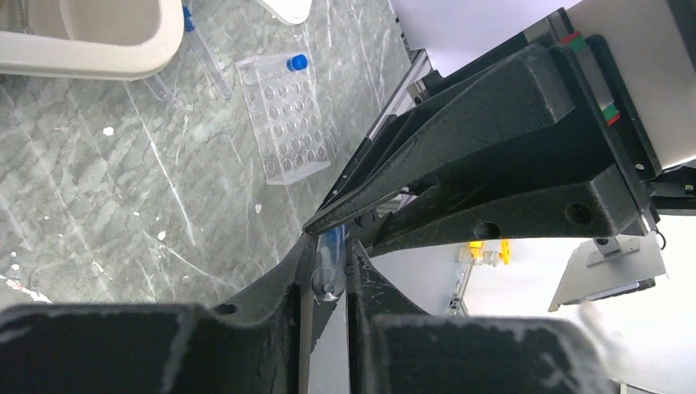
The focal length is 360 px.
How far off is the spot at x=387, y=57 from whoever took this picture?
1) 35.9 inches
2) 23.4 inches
2) 23.4 inches

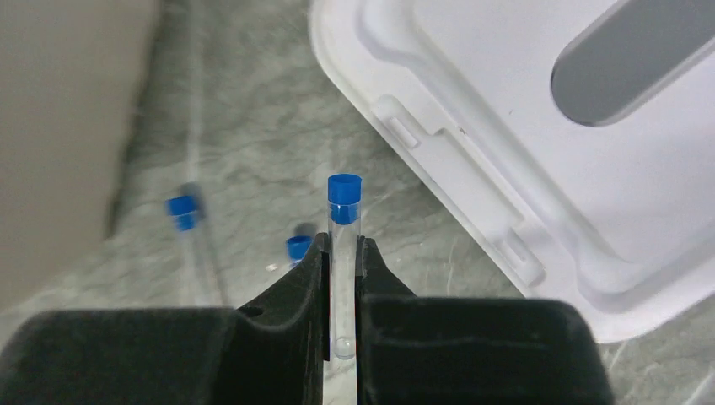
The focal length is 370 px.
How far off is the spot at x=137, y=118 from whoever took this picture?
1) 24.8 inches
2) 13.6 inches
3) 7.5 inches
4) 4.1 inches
3) 7.5 inches

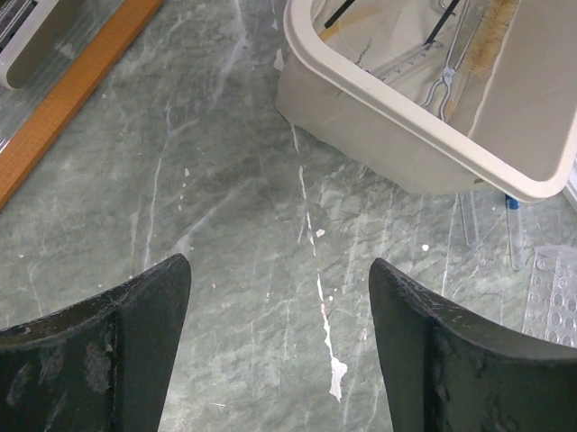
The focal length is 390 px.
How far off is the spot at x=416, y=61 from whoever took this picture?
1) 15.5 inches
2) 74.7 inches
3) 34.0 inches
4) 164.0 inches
1) 15.5 inches

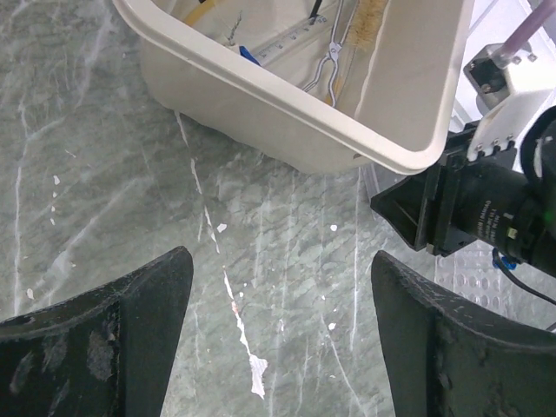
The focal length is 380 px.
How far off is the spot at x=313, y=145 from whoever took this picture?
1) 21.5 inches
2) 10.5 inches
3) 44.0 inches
2) 10.5 inches

